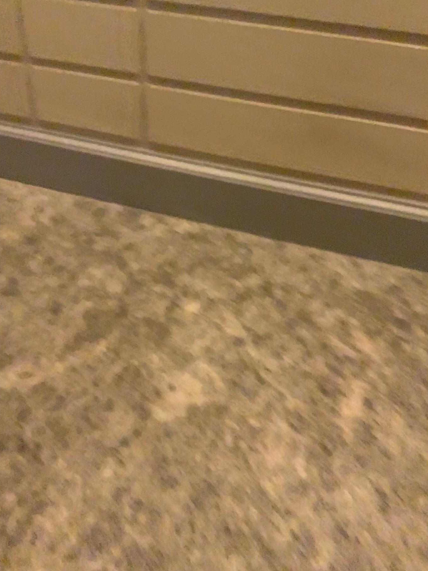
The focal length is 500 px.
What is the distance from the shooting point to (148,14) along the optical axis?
2.07m

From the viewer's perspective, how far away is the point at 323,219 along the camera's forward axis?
2327 millimetres

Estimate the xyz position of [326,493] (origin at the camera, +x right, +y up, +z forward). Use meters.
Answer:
(0.31, -0.58, 1.40)

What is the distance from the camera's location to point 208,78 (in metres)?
2.16

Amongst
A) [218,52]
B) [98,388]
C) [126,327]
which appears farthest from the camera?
[218,52]

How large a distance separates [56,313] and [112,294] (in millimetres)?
231

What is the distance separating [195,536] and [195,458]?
221 millimetres

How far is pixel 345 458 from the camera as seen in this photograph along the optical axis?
150 cm

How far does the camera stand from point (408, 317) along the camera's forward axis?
2.05 meters

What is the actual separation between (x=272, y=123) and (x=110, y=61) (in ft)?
2.57

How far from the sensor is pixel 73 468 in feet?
4.61

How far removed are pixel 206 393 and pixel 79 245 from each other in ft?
3.29

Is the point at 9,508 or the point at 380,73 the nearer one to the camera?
the point at 9,508

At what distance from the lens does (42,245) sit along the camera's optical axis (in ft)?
7.38

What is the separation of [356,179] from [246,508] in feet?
4.84

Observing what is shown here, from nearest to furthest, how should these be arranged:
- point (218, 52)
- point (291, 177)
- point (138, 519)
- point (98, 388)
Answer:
point (138, 519) → point (98, 388) → point (218, 52) → point (291, 177)

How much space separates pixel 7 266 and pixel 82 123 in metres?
0.84

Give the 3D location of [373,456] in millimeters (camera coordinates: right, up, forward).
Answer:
(473, -507, 1508)

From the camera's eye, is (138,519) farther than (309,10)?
No

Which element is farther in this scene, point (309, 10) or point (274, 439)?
point (309, 10)

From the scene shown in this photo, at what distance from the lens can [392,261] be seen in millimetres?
2322

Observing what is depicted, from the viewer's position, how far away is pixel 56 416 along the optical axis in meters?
1.53

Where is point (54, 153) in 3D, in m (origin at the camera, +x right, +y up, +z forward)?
(-0.82, 0.68, 2.56)
